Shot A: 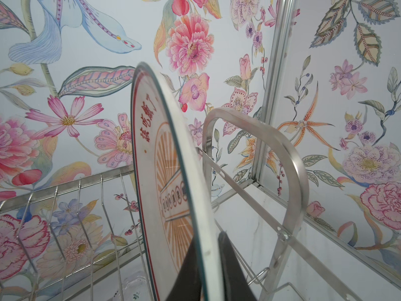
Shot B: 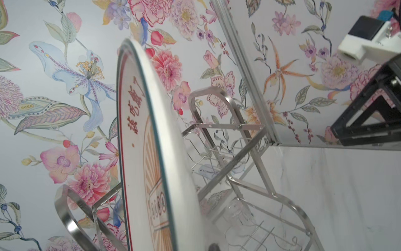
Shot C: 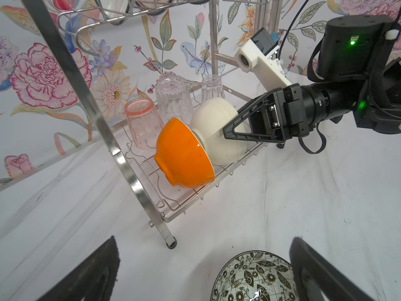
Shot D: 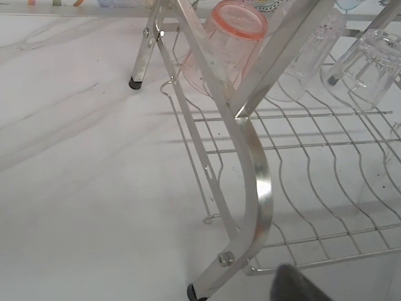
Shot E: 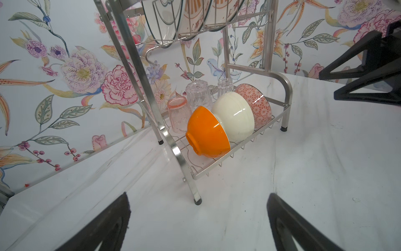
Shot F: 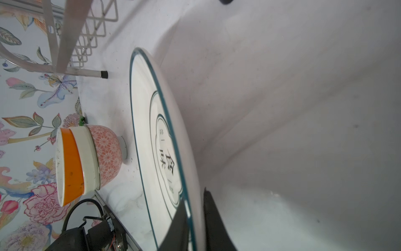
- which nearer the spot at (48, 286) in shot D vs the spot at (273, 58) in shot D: The spot at (273, 58) in shot D
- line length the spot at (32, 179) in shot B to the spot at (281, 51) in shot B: 32.7 in
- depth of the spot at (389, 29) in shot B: 10.1 in
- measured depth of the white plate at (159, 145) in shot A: 6.3 in
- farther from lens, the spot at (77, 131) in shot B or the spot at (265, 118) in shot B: The spot at (265, 118) in shot B
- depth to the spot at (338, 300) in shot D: 15.7 in
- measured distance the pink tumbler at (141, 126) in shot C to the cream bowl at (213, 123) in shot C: 5.9 in
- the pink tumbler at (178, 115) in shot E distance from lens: 15.0 in
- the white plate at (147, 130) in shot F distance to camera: 7.6 in
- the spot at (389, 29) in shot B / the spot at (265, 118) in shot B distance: 27.8 in
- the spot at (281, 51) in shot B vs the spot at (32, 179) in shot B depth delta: 10.1 in
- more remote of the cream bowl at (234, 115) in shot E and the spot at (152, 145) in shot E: The spot at (152, 145) in shot E
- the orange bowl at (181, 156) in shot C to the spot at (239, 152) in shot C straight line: 4.0 in
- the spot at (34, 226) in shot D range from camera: 12.0 in
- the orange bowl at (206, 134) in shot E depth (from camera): 10.5 in
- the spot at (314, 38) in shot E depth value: 24.5 in
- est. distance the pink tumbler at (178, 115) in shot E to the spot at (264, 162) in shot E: 9.7 in
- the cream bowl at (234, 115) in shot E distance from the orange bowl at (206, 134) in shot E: 2.9 in
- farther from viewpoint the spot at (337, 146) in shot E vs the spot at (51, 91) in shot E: The spot at (51, 91) in shot E
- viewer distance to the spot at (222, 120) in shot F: 4.5 in
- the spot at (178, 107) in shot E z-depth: 14.7 in
